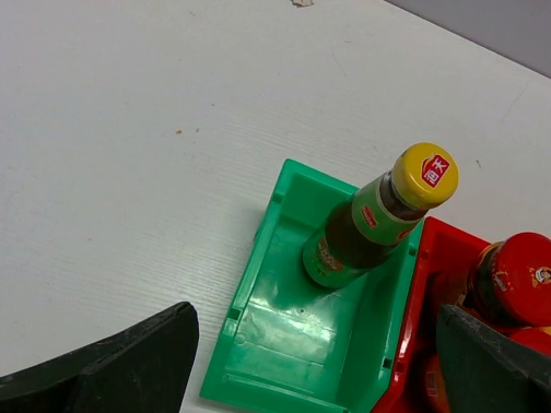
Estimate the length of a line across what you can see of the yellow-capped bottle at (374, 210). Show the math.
Real size ≈ 4.0 cm
Edge pixels: (357, 192), (403, 239)
Apparent size = √((403 - 357)² + (239 - 192)²) = 66 px
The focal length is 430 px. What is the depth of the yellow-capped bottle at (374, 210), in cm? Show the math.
Depth = focal length · real size / apparent size = 430 · 4.0 / 66 = 26.1 cm
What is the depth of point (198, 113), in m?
0.397
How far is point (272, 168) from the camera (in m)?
0.404
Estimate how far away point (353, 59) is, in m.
0.467
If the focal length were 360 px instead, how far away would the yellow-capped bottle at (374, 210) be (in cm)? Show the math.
Depth = focal length · real size / apparent size = 360 · 4.0 / 66 = 21.8 cm
